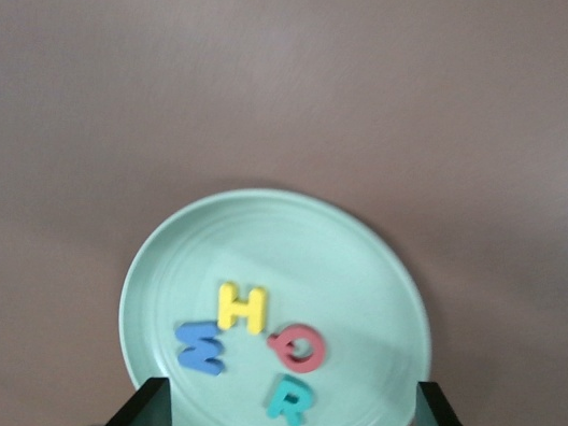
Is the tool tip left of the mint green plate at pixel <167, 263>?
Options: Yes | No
No

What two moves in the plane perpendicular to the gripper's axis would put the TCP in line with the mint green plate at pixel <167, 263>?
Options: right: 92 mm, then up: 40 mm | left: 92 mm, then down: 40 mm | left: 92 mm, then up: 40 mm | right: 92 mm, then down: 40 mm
left: 92 mm, then up: 40 mm

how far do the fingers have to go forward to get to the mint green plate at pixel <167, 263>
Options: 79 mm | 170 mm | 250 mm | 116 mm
116 mm

